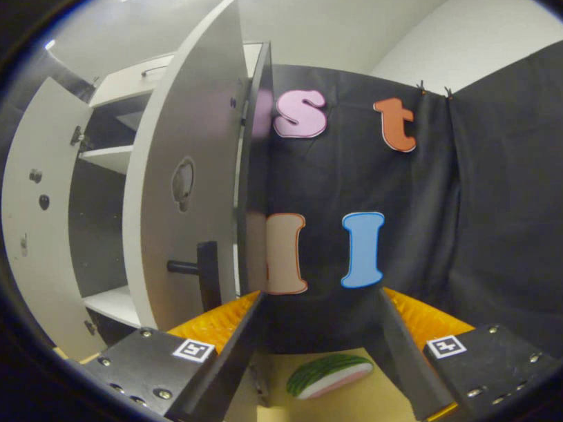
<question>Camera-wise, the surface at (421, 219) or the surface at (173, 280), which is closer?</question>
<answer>the surface at (173, 280)</answer>
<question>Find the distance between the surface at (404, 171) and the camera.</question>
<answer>0.755 m</answer>
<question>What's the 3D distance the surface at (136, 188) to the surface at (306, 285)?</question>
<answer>0.717 m</answer>
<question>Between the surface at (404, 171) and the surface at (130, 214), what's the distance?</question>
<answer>0.874 m</answer>
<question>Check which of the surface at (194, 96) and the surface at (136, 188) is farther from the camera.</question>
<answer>the surface at (194, 96)</answer>
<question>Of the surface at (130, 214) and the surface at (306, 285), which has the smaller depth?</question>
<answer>the surface at (130, 214)</answer>
